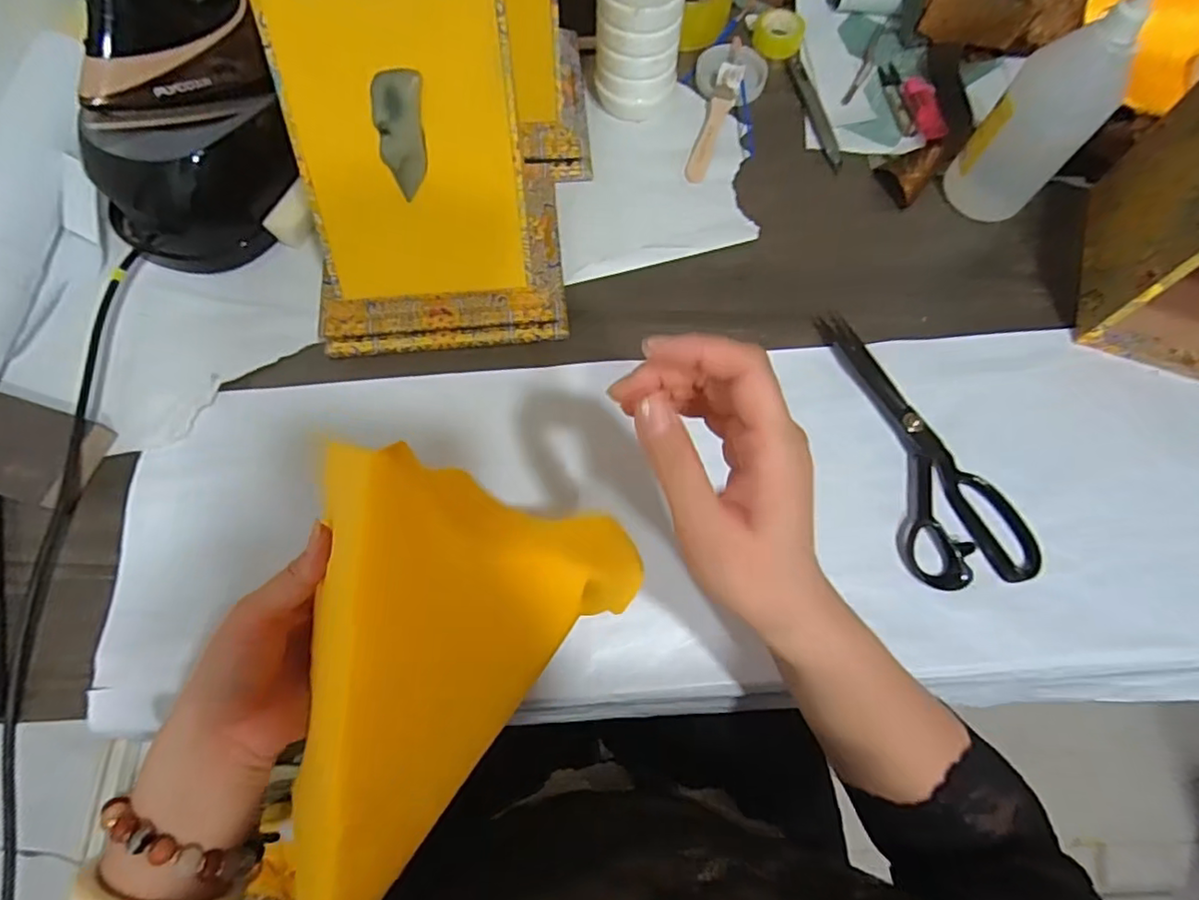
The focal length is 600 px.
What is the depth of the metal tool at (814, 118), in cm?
60.8
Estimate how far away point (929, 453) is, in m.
0.463
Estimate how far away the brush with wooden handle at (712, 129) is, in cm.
58.7
